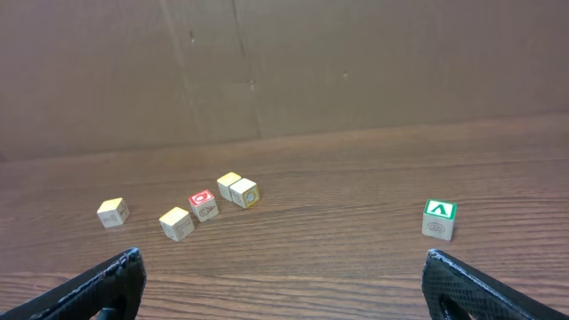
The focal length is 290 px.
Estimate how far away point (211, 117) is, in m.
0.651
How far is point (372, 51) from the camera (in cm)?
53.5
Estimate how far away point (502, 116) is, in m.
0.546
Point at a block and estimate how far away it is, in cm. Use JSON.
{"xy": [439, 212], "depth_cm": 31.1}
